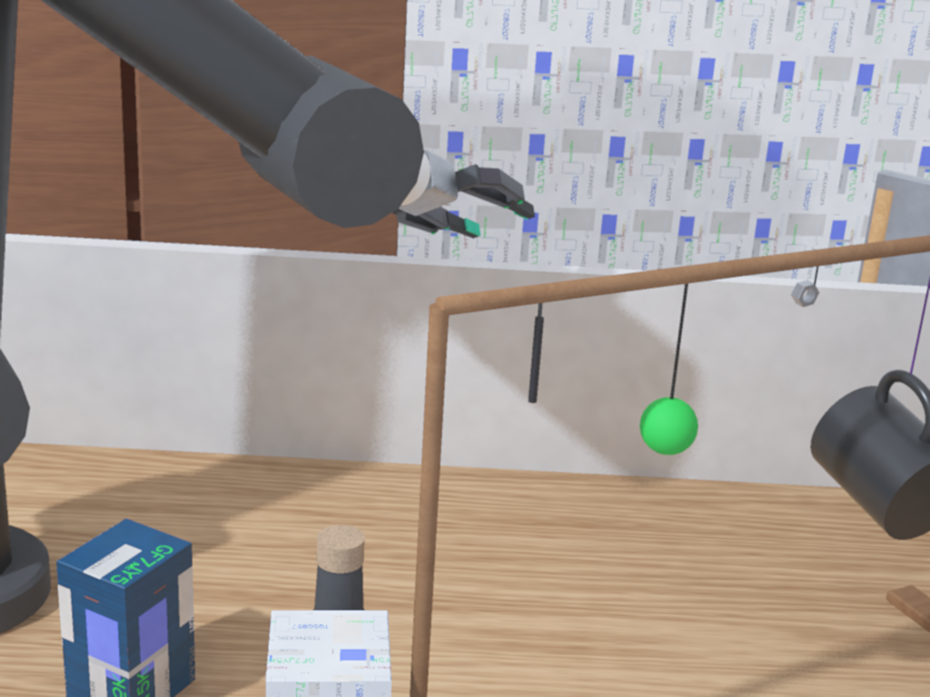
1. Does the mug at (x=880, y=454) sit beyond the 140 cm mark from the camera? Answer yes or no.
no
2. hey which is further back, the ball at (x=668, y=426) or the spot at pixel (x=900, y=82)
the spot at pixel (x=900, y=82)
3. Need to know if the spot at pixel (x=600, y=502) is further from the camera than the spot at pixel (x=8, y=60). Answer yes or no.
yes
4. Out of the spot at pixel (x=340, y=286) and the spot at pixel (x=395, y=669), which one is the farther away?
the spot at pixel (x=340, y=286)
